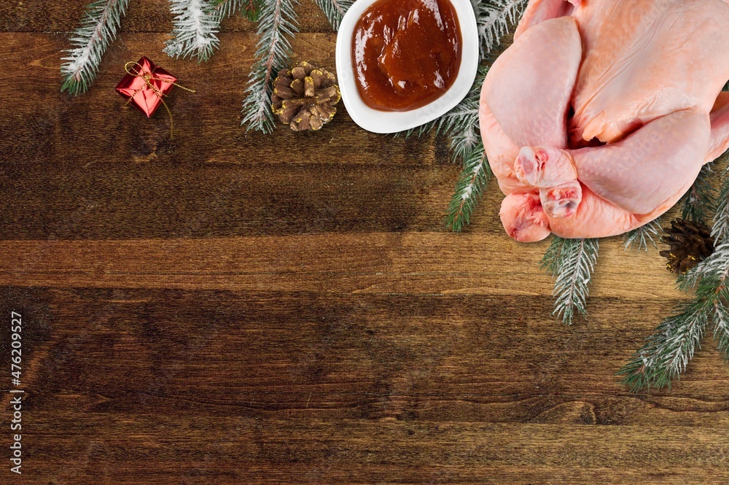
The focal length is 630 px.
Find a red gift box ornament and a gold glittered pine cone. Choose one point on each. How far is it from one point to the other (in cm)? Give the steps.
Red gift box ornament: pixel (147, 87), depth ≈ 47.1 cm
Gold glittered pine cone: pixel (305, 96), depth ≈ 46.8 cm
Difference in the image plane ≈ 11.8 cm
Depth difference = 47.1 − 46.8 = 0.3 cm
Distance = √(difference in the image plane² + depth difference²) = √(11.8² + 0.3²) = 11.8 cm
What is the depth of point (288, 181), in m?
0.491
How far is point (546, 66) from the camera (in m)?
0.377
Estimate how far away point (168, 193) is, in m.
0.493
